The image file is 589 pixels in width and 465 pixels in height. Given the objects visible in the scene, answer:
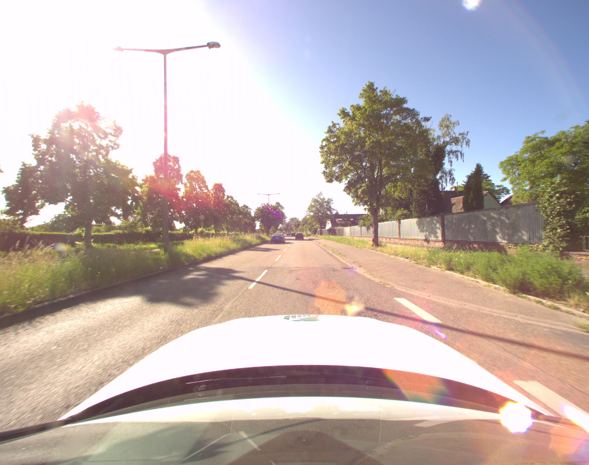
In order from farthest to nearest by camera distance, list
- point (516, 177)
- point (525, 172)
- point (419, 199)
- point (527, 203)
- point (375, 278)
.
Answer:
1. point (516, 177)
2. point (525, 172)
3. point (419, 199)
4. point (527, 203)
5. point (375, 278)

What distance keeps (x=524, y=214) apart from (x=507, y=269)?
216 inches

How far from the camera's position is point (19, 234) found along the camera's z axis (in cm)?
1968

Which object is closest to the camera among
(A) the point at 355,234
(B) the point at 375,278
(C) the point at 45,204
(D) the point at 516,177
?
(B) the point at 375,278

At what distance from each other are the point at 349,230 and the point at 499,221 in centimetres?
3022

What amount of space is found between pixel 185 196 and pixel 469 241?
46312mm

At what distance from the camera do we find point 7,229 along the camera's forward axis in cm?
1894

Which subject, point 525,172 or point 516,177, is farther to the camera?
point 516,177

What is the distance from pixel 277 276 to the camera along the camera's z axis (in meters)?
7.77

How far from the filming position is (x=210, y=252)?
13216 mm

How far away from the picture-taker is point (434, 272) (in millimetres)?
7429

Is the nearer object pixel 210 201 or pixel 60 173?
pixel 60 173

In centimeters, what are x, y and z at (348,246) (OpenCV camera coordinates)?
(461, 142, 2025)

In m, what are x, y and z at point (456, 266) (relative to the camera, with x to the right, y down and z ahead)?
(5.02, 1.11, 7.00)

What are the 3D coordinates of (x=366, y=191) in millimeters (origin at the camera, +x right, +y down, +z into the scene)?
(4227, -2439, 13711)

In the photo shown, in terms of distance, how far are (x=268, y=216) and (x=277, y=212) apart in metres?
2.18

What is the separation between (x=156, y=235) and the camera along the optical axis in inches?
1516

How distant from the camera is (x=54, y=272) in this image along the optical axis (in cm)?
574

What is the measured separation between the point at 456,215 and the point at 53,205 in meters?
31.5

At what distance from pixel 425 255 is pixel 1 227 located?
33567 mm

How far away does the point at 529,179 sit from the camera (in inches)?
920

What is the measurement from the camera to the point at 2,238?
18.4m

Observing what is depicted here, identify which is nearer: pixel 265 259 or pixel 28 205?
pixel 265 259
